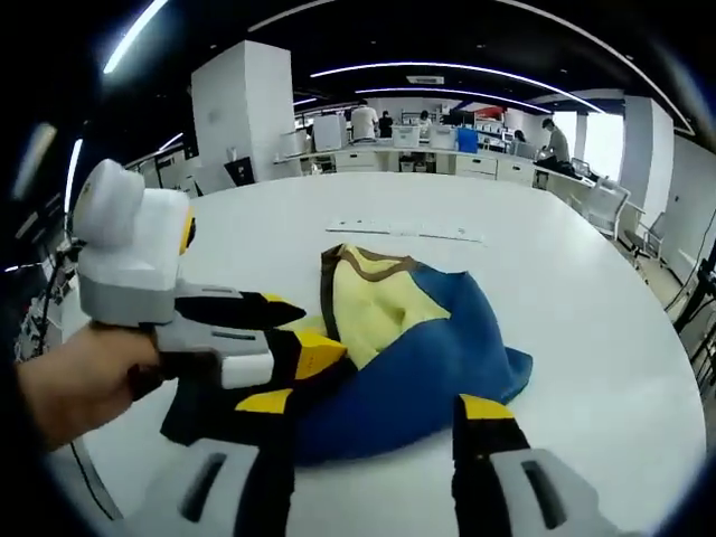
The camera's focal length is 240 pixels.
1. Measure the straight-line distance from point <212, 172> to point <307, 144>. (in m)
Around 1.14 m, point to point.
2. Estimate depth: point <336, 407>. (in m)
0.13 m, roughly.
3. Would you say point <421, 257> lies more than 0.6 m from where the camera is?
No.
